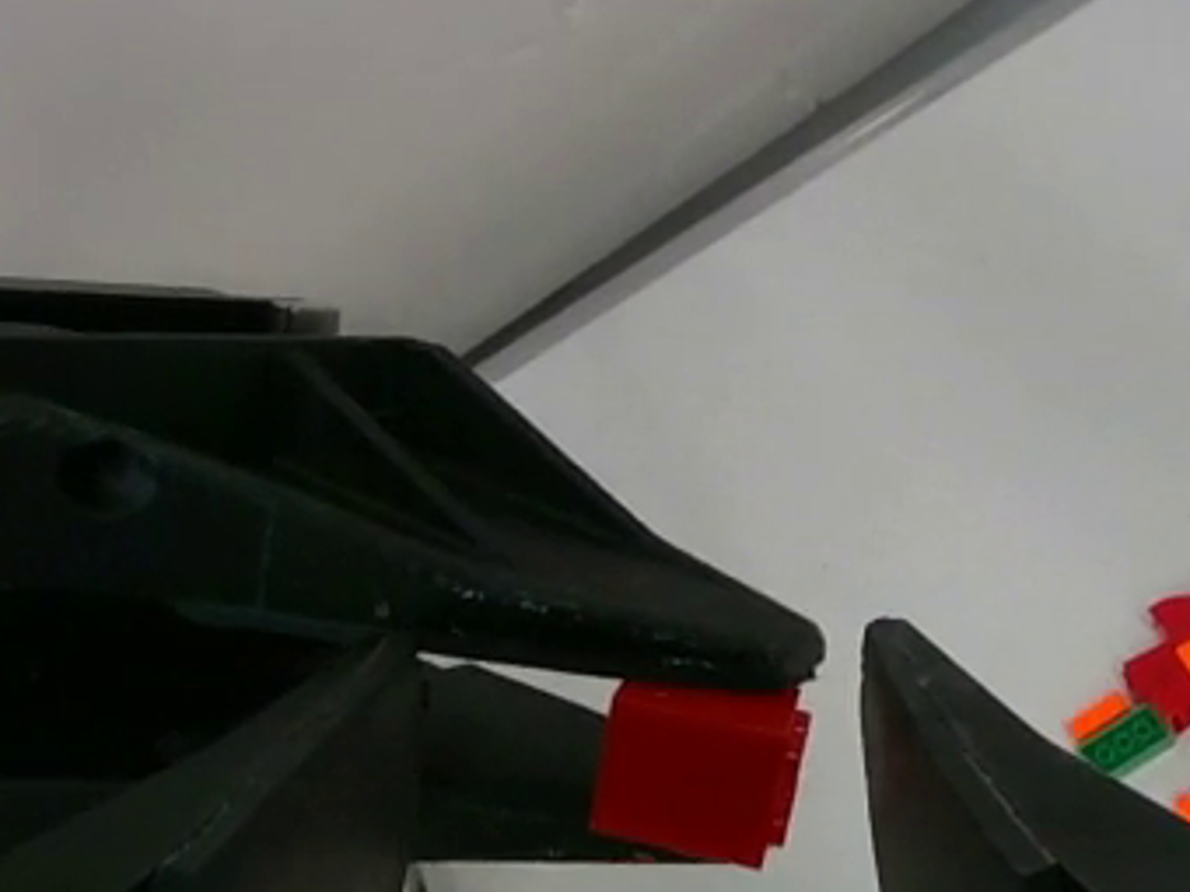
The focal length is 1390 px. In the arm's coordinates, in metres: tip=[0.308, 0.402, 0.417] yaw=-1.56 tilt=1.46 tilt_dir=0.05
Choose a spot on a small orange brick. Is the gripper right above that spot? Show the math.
Small orange brick: pixel (1107, 708)
Where the gripper would land: (666, 679)
Error right in the image ≈ 0.019 m
Error up in the image ≈ 0.141 m (measured in the arm's xy plane; from this camera angle, the point appears below the landing spot)
Image right, in the arm's axes = (cos(yaw), sin(yaw)) = (cos(-1.56), sin(-1.56)) = (0.011, -1.000)
Image up, in the arm's axes = (-sin(yaw), cos(yaw)) = (1.000, 0.011)
Move = error right × image right + error up × image up = 0.019 × (0.011, -1.000) + 0.141 × (1.000, 0.011) = (0.141, -0.017) m
Target = tip + move = (0.308, 0.402) + (0.141, -0.017) = (0.449, 0.385) m
Distance to move = √(0.141² + (-0.017)²) = 0.142 m
Lined up (within 0.02 m)? 0.142 ≥ 0.02, so no
